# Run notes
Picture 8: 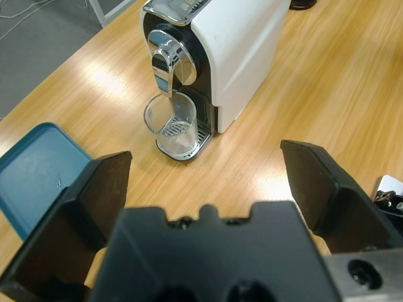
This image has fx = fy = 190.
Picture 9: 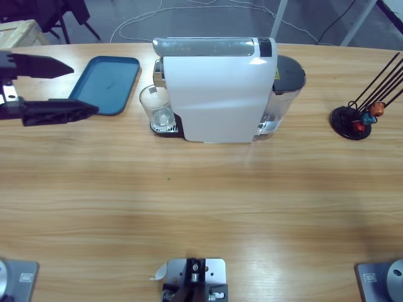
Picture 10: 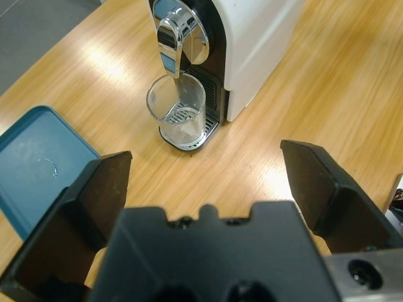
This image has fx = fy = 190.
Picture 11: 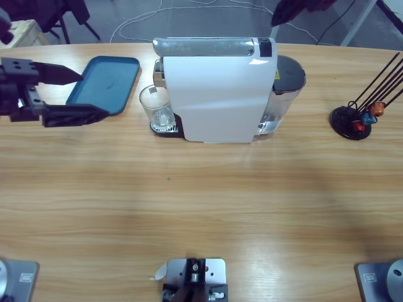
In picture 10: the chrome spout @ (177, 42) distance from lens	17.8 cm
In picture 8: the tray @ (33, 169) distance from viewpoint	36.7 cm
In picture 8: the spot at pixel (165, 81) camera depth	22.8 cm
